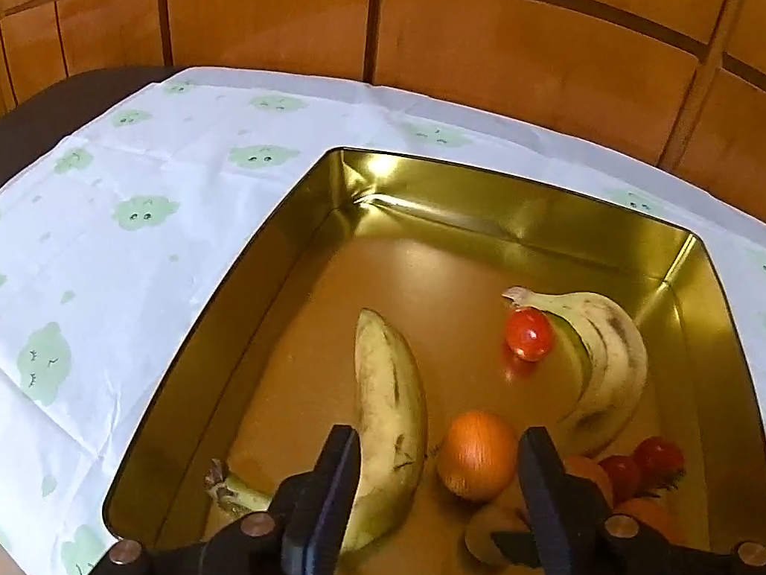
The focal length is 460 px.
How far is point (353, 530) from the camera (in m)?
0.163
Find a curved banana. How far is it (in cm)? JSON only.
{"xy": [605, 372], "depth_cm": 23.2}
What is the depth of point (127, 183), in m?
0.336
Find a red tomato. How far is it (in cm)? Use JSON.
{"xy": [528, 336], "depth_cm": 24.3}
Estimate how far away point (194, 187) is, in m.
0.338
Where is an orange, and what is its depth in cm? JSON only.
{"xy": [479, 453], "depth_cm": 18.5}
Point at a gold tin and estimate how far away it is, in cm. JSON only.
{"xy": [196, 334], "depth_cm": 18.3}
